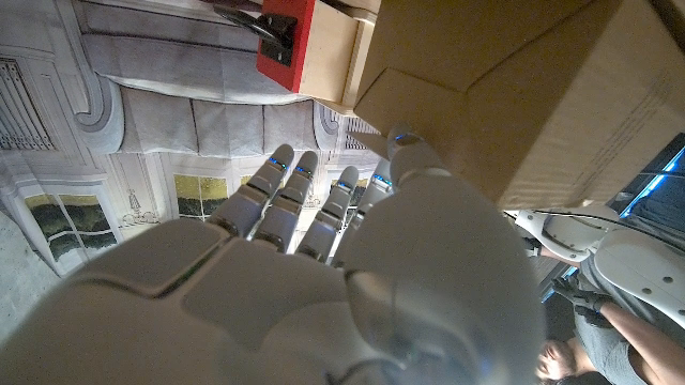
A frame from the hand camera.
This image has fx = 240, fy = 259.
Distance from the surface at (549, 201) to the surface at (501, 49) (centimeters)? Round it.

8 cm.

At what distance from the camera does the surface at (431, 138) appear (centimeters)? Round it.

14 cm.

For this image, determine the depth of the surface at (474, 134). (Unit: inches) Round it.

5 in.

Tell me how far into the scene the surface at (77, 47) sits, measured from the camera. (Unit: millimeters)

515 mm.

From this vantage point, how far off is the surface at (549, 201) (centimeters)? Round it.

13 cm.

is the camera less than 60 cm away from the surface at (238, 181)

No.

